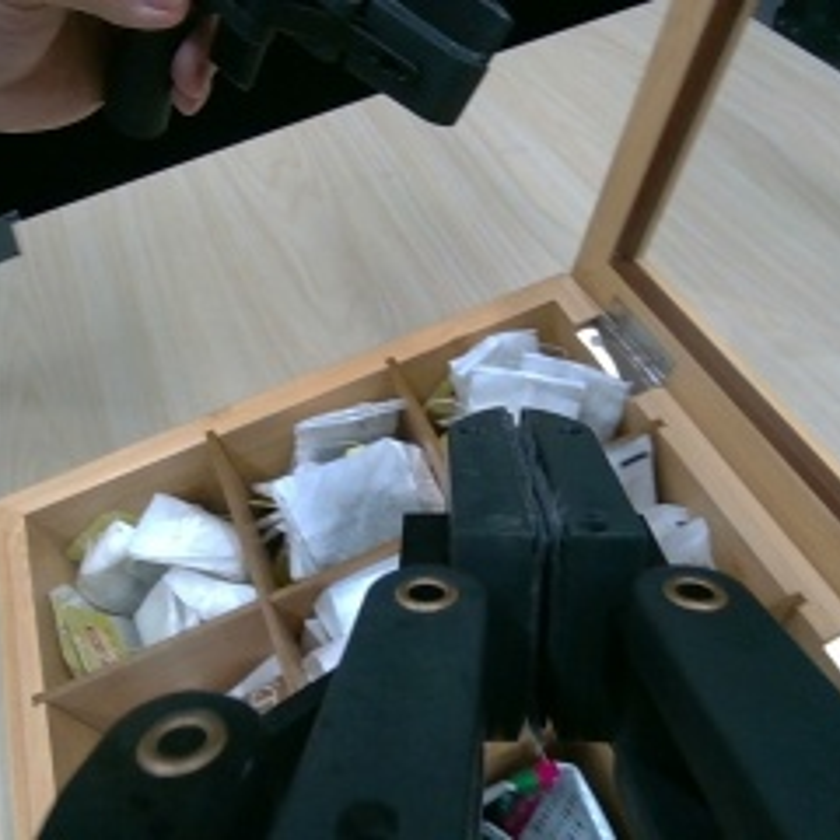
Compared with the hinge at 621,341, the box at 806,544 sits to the right in the photo.
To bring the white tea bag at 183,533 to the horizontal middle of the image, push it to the right.
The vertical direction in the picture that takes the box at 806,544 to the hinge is up.
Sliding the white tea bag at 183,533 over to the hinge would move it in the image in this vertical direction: up.
